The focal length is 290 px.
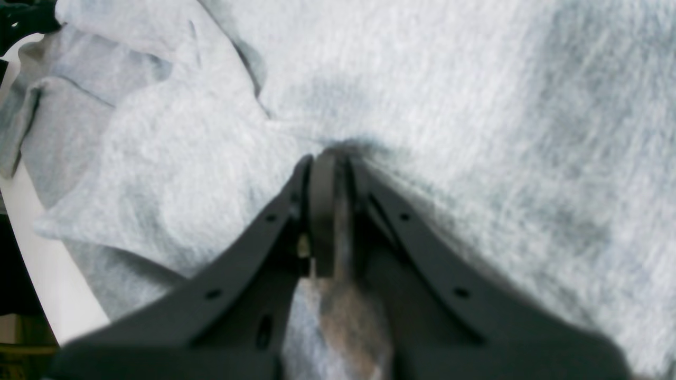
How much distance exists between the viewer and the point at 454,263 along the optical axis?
0.214ft

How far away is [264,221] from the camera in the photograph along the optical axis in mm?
81

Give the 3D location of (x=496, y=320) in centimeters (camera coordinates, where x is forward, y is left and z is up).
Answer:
(5.2, -2.8, -2.3)

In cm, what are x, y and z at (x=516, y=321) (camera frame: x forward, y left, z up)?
(5.1, -3.2, -2.3)

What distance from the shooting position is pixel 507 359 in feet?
0.129

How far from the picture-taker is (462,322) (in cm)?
5.2

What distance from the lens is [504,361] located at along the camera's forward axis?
39 mm

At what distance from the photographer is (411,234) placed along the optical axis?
0.246 ft

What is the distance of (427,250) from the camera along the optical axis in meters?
0.069

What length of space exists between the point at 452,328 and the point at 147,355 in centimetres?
5.0

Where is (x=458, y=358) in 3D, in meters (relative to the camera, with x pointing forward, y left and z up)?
(0.039, -0.016, -0.023)

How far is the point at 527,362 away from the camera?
0.039m

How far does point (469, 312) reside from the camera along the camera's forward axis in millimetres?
53
